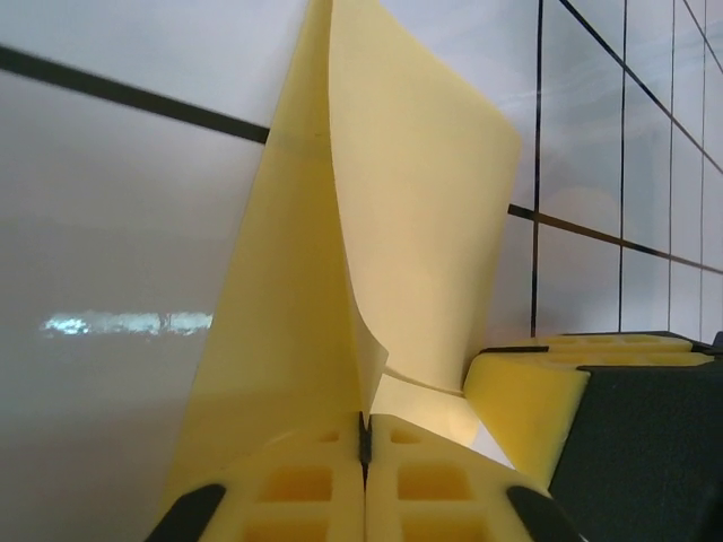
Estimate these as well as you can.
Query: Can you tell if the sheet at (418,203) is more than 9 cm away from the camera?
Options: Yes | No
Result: Yes
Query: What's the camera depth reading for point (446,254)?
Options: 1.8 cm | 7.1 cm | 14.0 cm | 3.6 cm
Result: 14.0 cm
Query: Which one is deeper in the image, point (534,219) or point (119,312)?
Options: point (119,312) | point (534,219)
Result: point (534,219)
